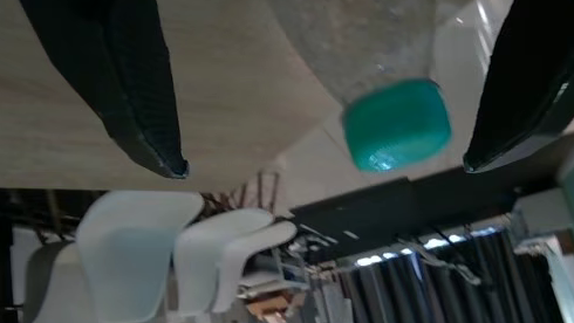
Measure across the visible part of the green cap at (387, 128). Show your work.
True size ≈ 2.3 cm
Opposite edges: (347, 141), (446, 110)
Size in the image = √((446 - 347)² + (141 - 110)²) = 104 px
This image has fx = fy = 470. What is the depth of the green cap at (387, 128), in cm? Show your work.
Distance from the camera = focal length · true size / size in the image = 470 · 2.3 / 104 = 10.4 cm
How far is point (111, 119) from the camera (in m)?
0.082
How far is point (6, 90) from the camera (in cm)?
39.2
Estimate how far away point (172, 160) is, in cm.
10.4
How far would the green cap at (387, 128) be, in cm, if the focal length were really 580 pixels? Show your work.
Distance from the camera = focal length · true size / size in the image = 580 · 2.3 / 104 = 12.8 cm
